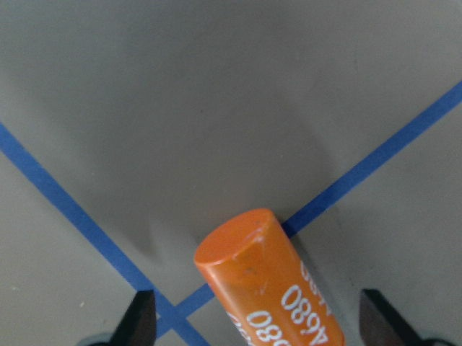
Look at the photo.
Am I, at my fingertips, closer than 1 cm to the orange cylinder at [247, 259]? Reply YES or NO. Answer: NO.
